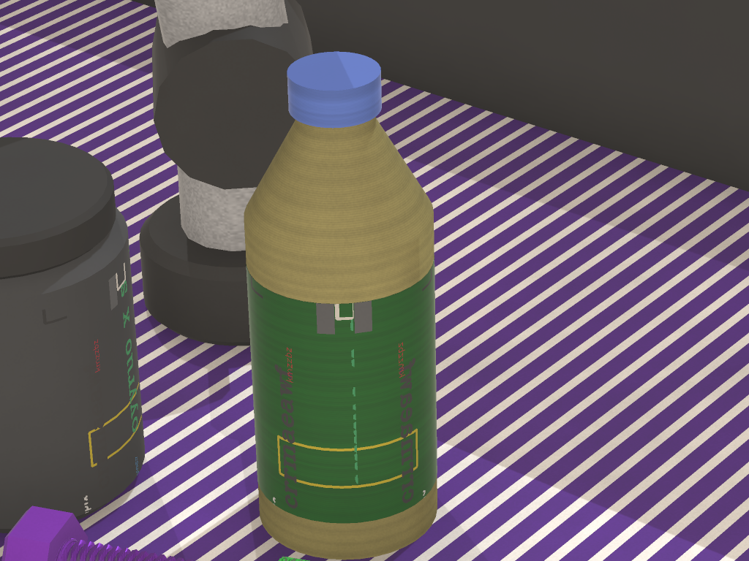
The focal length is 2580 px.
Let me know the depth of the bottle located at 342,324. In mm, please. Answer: Approximately 832 millimeters
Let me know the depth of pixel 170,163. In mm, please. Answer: Approximately 1144 millimeters
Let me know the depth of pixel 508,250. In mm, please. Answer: Approximately 1067 millimeters
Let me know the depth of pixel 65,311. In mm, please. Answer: Approximately 854 millimeters
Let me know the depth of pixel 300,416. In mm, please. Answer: Approximately 852 millimeters
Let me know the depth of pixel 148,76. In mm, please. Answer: Approximately 1226 millimeters
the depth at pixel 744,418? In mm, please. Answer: Approximately 949 millimeters
